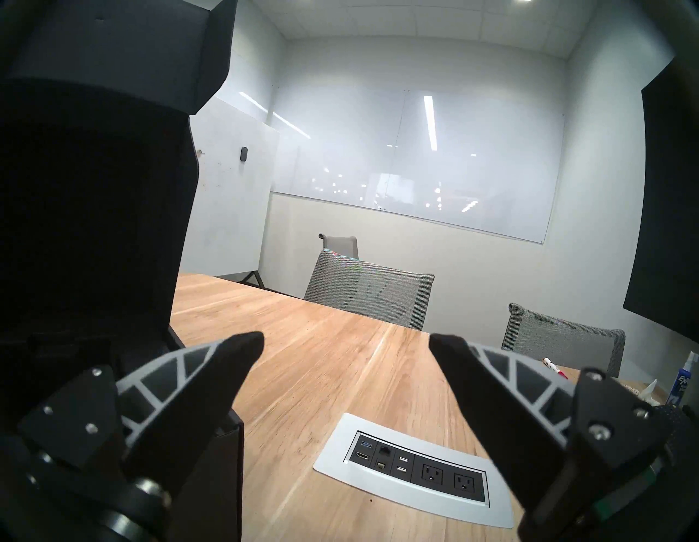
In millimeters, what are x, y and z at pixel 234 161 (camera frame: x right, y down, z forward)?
(-972, -890, 2227)

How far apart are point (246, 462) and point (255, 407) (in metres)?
0.098

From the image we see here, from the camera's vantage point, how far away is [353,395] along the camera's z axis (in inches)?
17.62

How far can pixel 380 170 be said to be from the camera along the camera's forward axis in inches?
100.63

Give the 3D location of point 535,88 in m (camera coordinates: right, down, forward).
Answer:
(1.716, -1.580, 2.029)

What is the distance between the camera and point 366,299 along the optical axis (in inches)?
38.29

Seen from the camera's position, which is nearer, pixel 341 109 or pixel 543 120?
pixel 543 120

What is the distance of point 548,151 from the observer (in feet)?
6.722

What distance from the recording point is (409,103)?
2.420m

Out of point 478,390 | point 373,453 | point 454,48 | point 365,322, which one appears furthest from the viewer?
point 454,48

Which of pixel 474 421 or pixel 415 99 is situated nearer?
pixel 474 421

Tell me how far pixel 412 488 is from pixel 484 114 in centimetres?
278.0

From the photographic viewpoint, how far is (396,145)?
2489 mm

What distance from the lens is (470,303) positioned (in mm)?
2357

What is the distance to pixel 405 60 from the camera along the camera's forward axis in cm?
239.6

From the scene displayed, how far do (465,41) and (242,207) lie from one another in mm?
2688

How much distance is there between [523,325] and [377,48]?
2.935 m

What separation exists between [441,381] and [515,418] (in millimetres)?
556

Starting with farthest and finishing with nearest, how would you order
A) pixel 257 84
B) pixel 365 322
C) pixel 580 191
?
1. pixel 257 84
2. pixel 580 191
3. pixel 365 322

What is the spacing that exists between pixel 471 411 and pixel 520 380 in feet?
0.064

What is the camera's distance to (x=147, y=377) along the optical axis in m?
0.063

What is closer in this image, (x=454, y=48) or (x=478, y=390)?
(x=478, y=390)

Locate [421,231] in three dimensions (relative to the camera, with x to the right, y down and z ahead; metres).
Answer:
(0.711, -0.305, 2.466)
